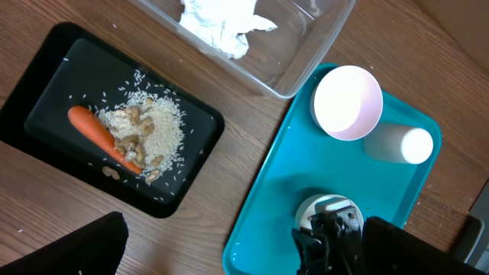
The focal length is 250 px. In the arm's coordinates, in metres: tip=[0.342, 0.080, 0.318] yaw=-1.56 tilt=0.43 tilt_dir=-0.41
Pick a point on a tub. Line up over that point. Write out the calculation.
Tub: at (306, 53)
Going straight down, the gripper lands at: (209, 146)
Offset right in the picture ≈ 0.147 m
Offset up in the picture ≈ 0.147 m
Picture right, in the arm's axes = (cos(yaw), sin(yaw)) = (cos(-1.56), sin(-1.56)) = (0.011, -1.000)
Picture up, in the arm's axes = (-sin(yaw), cos(yaw)) = (1.000, 0.011)
Move = offset right × picture right + offset up × picture up = 0.147 × (0.011, -1.000) + 0.147 × (1.000, 0.011) = (0.149, -0.145) m
New position = tip + move = (0.342, 0.080) + (0.149, -0.145) = (0.491, -0.065) m
Length of the move = √(0.149² + (-0.145)²) = 0.208 m
Already lined up (within 0.02 m)? 0.208 ≥ 0.02, so no
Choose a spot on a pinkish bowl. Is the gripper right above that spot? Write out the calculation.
Pinkish bowl: at (348, 102)
Going straight down, the gripper lands at: (209, 146)
Offset right in the picture ≈ 0.239 m
Offset up in the picture ≈ 0.075 m
Picture right, in the arm's axes = (cos(yaw), sin(yaw)) = (cos(-1.56), sin(-1.56)) = (0.011, -1.000)
Picture up, in the arm's axes = (-sin(yaw), cos(yaw)) = (1.000, 0.011)
Move = offset right × picture right + offset up × picture up = 0.239 × (0.011, -1.000) + 0.075 × (1.000, 0.011) = (0.078, -0.238) m
New position = tip + move = (0.342, 0.080) + (0.078, -0.238) = (0.420, -0.158) m
Length of the move = √(0.078² + (-0.238)²) = 0.250 m
Lined up (within 0.02 m)? 0.250 ≥ 0.02, so no
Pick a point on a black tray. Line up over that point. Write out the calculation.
Black tray: at (46, 69)
Going straight down, the gripper lands at: (209, 146)
Offset right in the picture ≈ -0.236 m
Offset up in the picture ≈ 0.115 m
Picture right, in the arm's axes = (cos(yaw), sin(yaw)) = (cos(-1.56), sin(-1.56)) = (0.011, -1.000)
Picture up, in the arm's axes = (-sin(yaw), cos(yaw)) = (1.000, 0.011)
Move = offset right × picture right + offset up × picture up = -0.236 × (0.011, -1.000) + 0.115 × (1.000, 0.011) = (0.112, 0.237) m
New position = tip + move = (0.342, 0.080) + (0.112, 0.237) = (0.454, 0.317) m
Length of the move = √(0.112² + 0.237²) = 0.262 m
Already lined up (within 0.02 m)? 0.262 ≥ 0.02, so no
